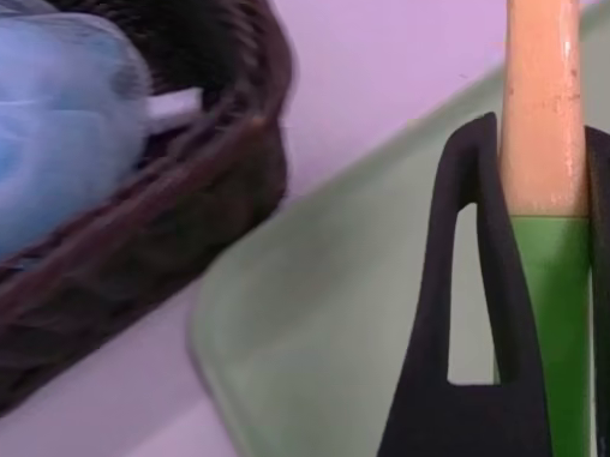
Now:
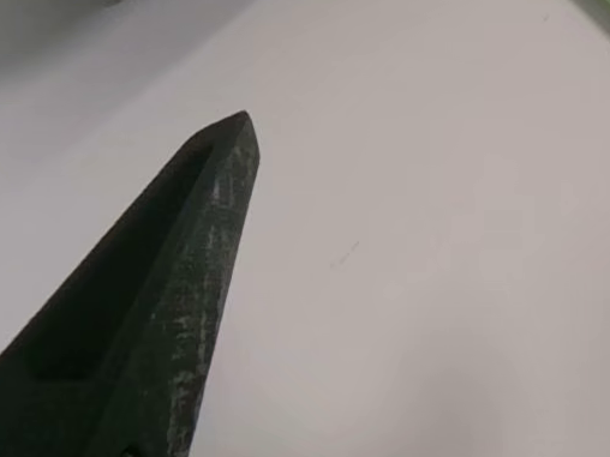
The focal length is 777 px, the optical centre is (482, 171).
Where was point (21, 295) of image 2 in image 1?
out of view
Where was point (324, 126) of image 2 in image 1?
out of view
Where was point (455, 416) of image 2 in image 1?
out of view
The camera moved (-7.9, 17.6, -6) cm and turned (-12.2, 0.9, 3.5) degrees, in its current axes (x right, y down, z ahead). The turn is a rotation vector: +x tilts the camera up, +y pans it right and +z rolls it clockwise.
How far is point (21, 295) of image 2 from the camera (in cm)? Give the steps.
Match in image 1: out of view, so can't triangulate
Depth ≈ 33.7 cm
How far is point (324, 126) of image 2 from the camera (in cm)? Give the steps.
Match in image 1: out of view, so can't triangulate
Depth ≈ 33.4 cm
